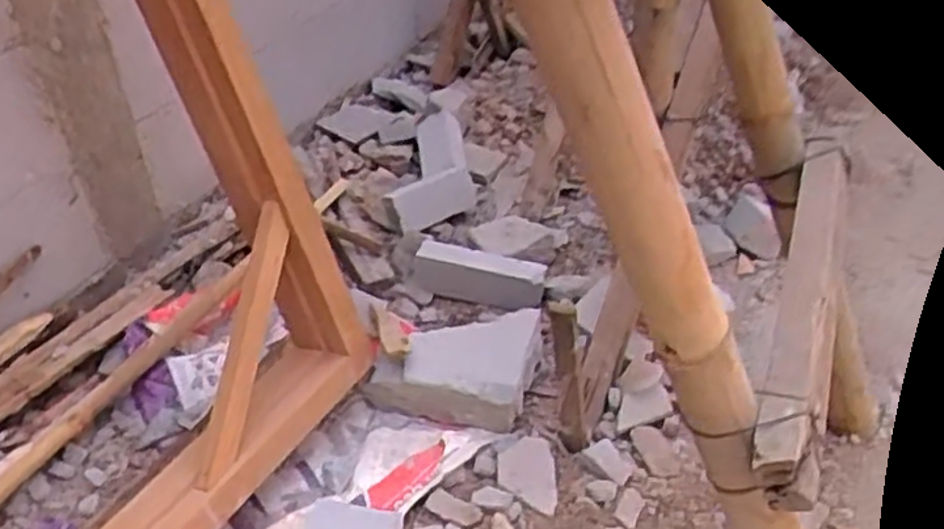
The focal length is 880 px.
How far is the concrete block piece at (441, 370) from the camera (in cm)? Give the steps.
Opposite edges: (373, 371), (534, 371)
Physical span ≈ 22.7 cm
Apparent span = 534 - 373 = 161 px
Depth = focal length · physical span / apparent span = 880 · 22.7 / 161 = 124.1 cm
